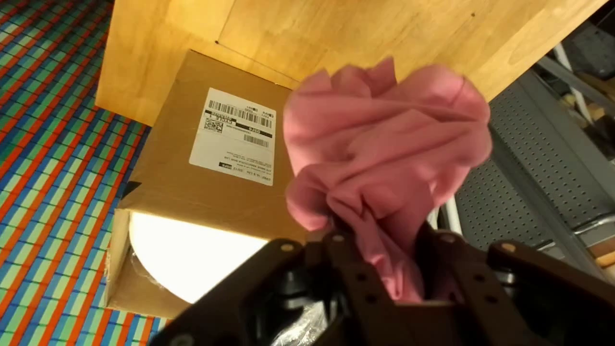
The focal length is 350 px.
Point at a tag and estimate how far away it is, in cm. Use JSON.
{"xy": [233, 148], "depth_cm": 45.2}
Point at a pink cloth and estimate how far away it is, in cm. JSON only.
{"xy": [387, 140], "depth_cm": 14.0}
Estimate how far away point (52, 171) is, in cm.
77.9
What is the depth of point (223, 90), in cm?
52.6
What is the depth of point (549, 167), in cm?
112.7
